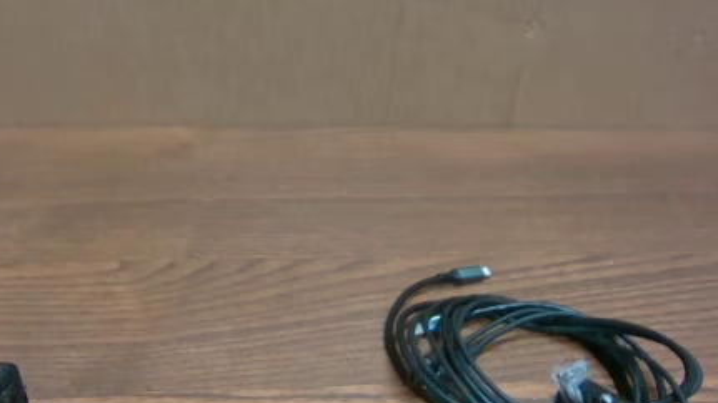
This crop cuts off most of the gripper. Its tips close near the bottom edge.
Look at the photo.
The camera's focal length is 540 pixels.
Which direction and how far sideways to align the fingertips with the small connector at (472,273) in mm?
125 right

How far in front of the end effector tip, along its axis, is the small connector at (472,273) in mm? Just the number.
250

